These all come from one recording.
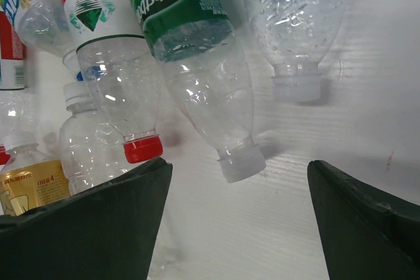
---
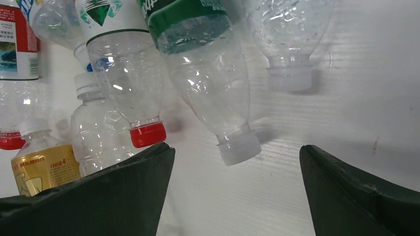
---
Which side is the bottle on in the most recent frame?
right

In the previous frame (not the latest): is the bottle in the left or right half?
right

